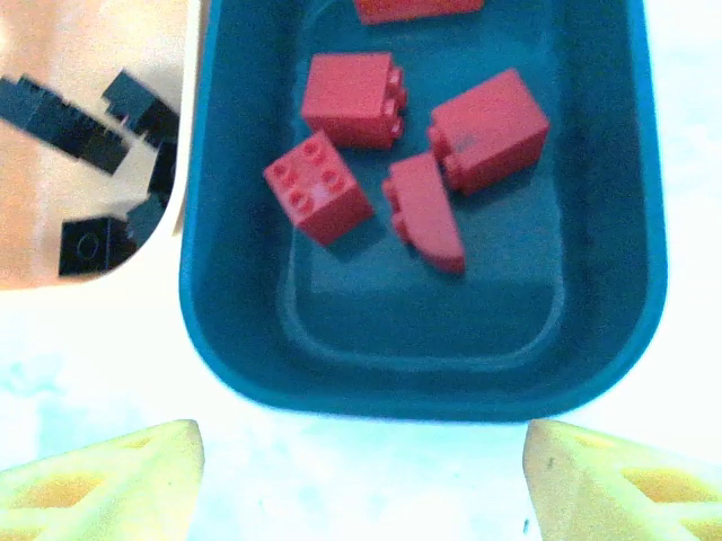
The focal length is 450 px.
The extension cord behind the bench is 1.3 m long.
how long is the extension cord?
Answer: 1.3 m
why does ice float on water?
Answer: Ice is less dense than liquid water, so it floats.
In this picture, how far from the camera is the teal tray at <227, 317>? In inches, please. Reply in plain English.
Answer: I'd say 7.0 inches.
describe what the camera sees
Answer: A teal bin with a few red toy bricks sits on a pale surface beside another bin of dark bricks, with yellowish gripper fingers at the bottom corners.
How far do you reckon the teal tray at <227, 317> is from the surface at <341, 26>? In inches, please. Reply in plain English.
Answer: About 6.9 inches, straight-line.
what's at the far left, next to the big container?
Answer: It's a pale bin with dark toy bricks in it.
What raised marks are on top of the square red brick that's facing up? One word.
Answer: Studs
